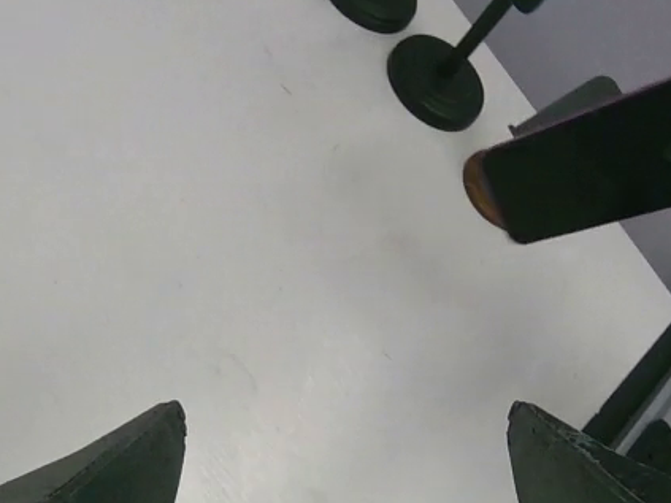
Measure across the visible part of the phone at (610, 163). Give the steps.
Real span: about 6.7 cm
Edge pixels: (590, 109), (630, 217)
Apparent span = sqrt((630 - 590)^2 + (217 - 109)^2) = 115 px
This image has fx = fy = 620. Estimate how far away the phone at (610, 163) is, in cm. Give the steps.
Distance = focal length * real span / apparent span = 620 * 6.7 / 115 = 36.1 cm
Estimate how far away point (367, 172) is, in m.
0.57
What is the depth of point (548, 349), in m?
0.60
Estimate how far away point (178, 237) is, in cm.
46.7
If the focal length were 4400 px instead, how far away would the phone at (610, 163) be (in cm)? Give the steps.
Distance = focal length * real span / apparent span = 4400 * 6.7 / 115 = 256.3 cm
